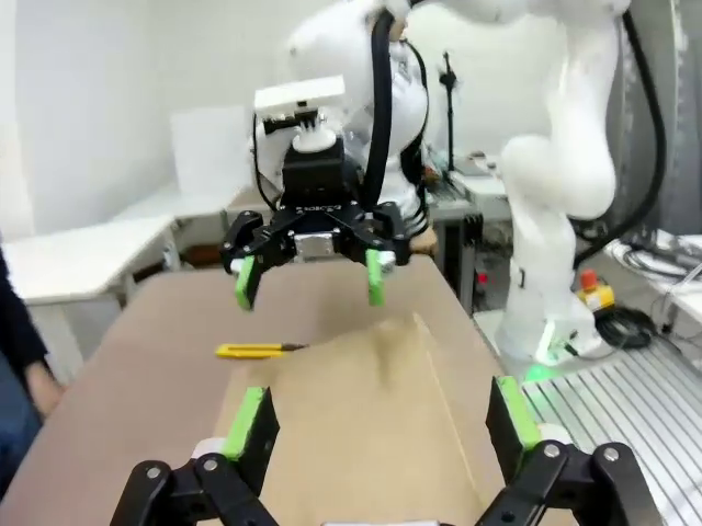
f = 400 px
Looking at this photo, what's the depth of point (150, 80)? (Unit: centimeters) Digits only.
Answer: 248.9
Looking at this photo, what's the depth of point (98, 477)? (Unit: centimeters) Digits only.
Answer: 31.8
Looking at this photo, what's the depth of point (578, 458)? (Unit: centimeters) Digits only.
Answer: 9.0
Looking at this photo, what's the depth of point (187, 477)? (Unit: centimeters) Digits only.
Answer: 9.6
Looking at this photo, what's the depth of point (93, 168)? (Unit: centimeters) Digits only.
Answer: 184.9
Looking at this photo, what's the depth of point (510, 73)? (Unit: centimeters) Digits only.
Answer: 291.6
